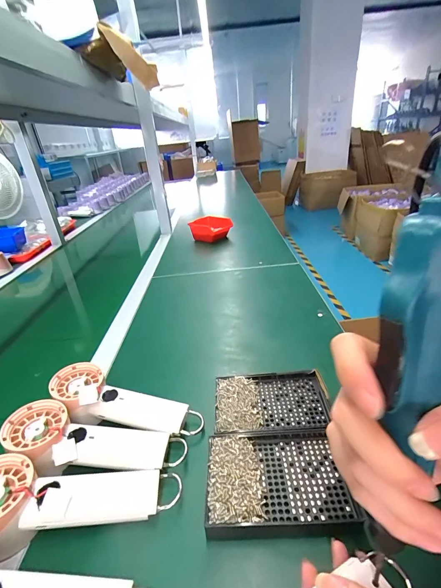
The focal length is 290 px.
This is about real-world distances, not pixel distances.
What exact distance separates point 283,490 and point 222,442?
73mm

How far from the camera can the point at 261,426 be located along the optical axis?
337 millimetres

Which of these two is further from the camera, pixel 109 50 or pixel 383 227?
pixel 383 227

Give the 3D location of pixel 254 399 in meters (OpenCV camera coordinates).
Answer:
(0.042, 0.134, 0.372)

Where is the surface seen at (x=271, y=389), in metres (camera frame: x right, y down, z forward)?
(0.067, 0.126, 0.386)

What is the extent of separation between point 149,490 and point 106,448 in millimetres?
69

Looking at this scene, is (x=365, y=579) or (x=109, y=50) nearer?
(x=365, y=579)

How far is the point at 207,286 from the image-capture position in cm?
70.1

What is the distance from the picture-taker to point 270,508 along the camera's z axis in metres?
0.265

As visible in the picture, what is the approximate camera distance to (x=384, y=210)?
8.082 ft

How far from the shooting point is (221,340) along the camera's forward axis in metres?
0.510

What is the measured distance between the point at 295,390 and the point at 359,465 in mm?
234

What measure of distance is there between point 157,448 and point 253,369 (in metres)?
0.193

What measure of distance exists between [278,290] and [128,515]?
1.635ft

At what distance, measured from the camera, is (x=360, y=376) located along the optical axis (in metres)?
0.145

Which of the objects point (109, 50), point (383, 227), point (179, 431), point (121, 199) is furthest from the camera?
point (383, 227)

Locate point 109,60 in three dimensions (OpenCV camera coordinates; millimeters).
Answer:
(-243, -510, 643)

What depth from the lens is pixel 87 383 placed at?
389 mm

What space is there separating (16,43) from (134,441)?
58.0 cm

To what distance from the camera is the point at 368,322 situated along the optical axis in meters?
1.031

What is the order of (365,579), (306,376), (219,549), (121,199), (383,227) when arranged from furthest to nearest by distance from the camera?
(383,227) → (121,199) → (306,376) → (219,549) → (365,579)

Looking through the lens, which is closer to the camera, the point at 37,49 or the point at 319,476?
the point at 319,476

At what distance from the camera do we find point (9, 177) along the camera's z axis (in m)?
1.605
